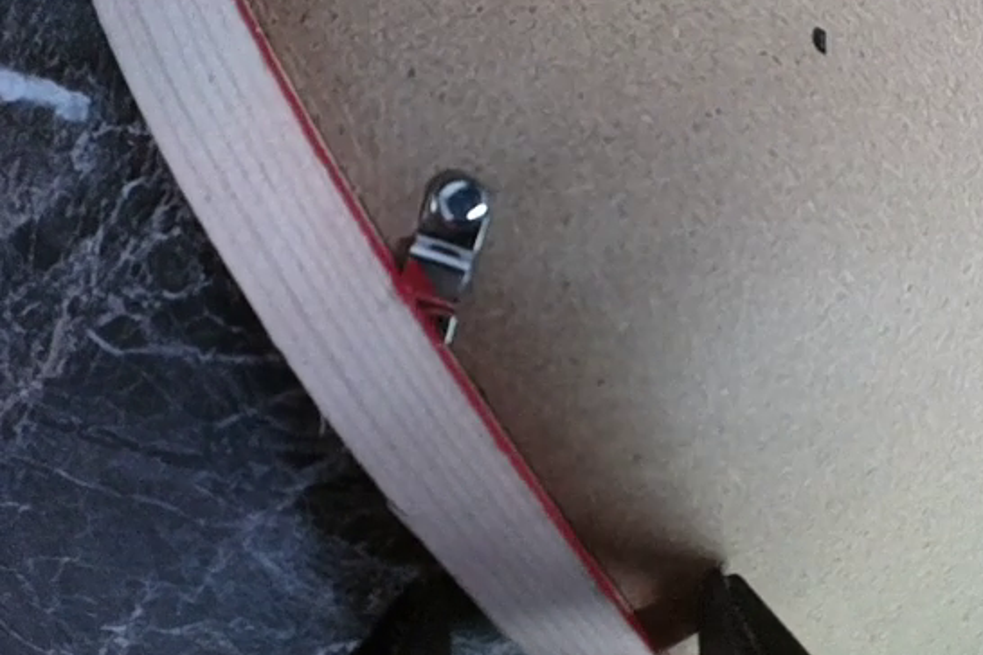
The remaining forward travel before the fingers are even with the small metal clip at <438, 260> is 1.4 centimetres.
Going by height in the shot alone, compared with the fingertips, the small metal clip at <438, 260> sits higher.
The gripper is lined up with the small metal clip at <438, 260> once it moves 1.9 centimetres left and 5.6 centimetres up.
